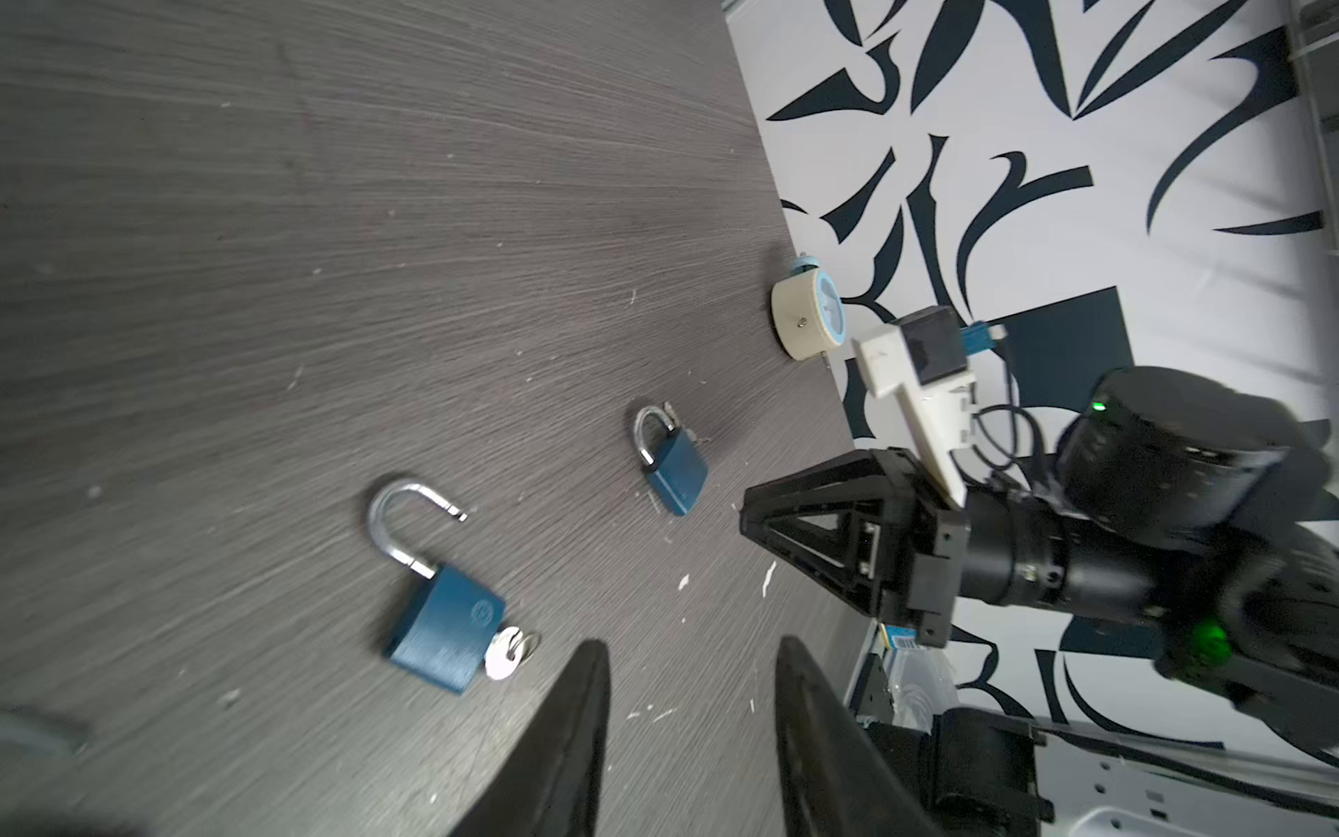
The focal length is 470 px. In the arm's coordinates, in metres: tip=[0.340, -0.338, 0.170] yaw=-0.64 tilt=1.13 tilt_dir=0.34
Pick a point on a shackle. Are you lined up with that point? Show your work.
Shackle: at (405, 515)
Spot straight below the gripper: (398, 642)
Gap right in the picture ≈ -0.003 m
Gap up in the picture ≈ 0.045 m
Picture right, in the arm's axes = (cos(yaw), sin(yaw)) = (cos(-0.64), sin(-0.64)) = (0.802, -0.597)
Picture up, in the arm's axes = (-sin(yaw), cos(yaw)) = (0.597, 0.802)
Move = gap right × picture right + gap up × picture up = -0.003 × (0.802, -0.597) + 0.045 × (0.597, 0.802) = (0.024, 0.038) m
New position = tip + move = (0.340, -0.338) + (0.024, 0.038) = (0.364, -0.300) m
Length of the move = √(0.024² + 0.038²) = 0.045 m
Lined up (within 0.02 m)? 0.045 ≥ 0.02, so no
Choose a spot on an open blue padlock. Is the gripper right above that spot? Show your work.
Open blue padlock: at (445, 630)
Spot straight below the gripper: (398, 642)
Gap right in the picture ≈ 0.017 m
Gap up in the picture ≈ 0.003 m
Picture right, in the arm's axes = (cos(yaw), sin(yaw)) = (cos(-0.64), sin(-0.64)) = (0.802, -0.597)
Picture up, in the arm's axes = (-sin(yaw), cos(yaw)) = (0.597, 0.802)
Move = gap right × picture right + gap up × picture up = 0.017 × (0.802, -0.597) + 0.003 × (0.597, 0.802) = (0.015, -0.008) m
New position = tip + move = (0.340, -0.338) + (0.015, -0.008) = (0.355, -0.346) m
Length of the move = √(0.015² + (-0.008)²) = 0.017 m
Lined up (within 0.02 m)? 0.017 < 0.02, so yes
